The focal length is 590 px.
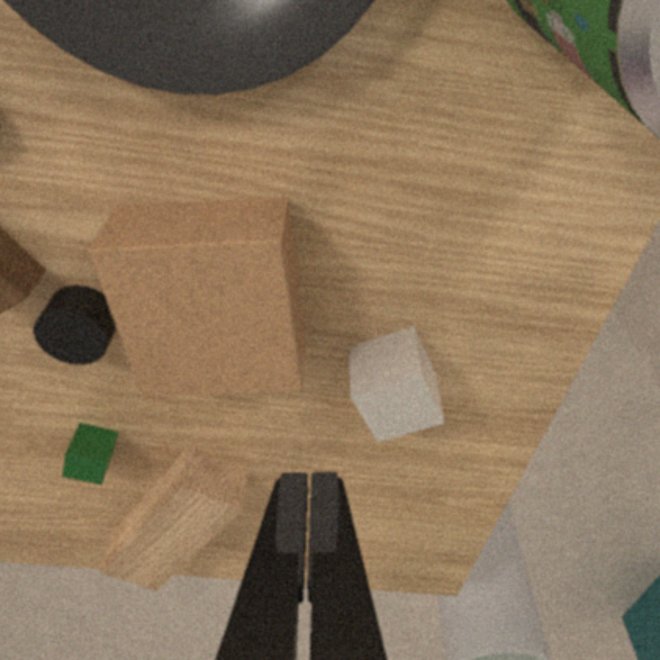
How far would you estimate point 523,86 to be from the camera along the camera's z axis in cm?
22.8

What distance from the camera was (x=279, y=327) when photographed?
0.258 metres

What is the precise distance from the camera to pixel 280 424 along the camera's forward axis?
353 mm

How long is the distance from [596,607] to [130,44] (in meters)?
2.169

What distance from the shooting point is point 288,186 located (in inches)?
10.10

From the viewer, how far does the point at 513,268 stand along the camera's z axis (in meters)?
0.281

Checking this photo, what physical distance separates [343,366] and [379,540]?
170 millimetres

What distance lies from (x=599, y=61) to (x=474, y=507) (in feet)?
1.095

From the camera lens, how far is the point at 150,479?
387 millimetres

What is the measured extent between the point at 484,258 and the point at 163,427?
0.686 feet

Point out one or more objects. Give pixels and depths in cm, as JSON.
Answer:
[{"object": "cap", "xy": [75, 326], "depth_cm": 28.1}, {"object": "block", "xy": [394, 385], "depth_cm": 28.1}]

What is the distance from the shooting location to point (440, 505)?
0.403m

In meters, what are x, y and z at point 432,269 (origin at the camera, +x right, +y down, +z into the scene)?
(0.049, -0.029, 0.283)

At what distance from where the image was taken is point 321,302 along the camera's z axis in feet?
0.971

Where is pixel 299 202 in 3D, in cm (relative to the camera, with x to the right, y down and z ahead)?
(-1.3, -5.7, 26.1)
